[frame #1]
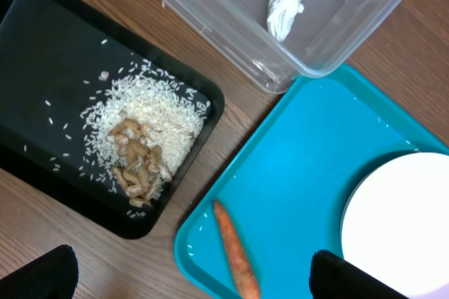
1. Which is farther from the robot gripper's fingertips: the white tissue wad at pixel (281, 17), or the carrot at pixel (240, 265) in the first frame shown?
white tissue wad
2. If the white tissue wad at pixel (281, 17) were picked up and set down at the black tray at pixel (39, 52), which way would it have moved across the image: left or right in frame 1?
left
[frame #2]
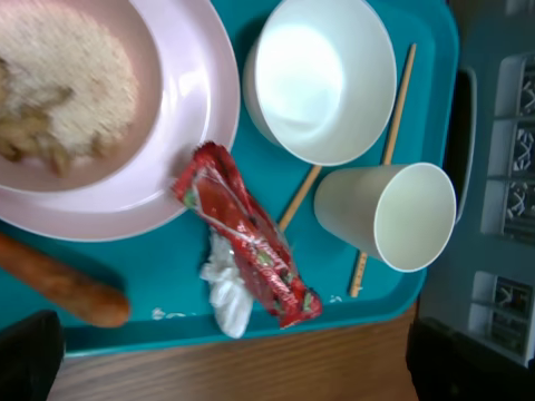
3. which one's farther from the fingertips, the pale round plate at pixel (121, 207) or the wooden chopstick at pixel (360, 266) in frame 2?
wooden chopstick
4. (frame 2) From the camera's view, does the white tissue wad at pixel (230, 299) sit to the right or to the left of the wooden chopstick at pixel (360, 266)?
left
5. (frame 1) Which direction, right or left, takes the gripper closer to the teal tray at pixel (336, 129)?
right
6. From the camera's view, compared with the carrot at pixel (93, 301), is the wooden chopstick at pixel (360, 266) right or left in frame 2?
right
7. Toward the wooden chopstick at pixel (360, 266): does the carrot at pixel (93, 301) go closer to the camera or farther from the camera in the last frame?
farther
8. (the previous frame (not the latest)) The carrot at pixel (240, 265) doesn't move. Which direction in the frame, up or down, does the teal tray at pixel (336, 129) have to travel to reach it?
down
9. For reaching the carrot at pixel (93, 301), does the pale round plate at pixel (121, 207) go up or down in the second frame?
down
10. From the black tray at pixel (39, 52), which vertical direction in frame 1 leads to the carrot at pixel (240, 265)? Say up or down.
down
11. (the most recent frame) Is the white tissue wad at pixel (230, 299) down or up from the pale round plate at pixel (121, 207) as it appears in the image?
down
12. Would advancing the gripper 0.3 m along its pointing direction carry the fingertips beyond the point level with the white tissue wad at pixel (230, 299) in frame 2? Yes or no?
yes
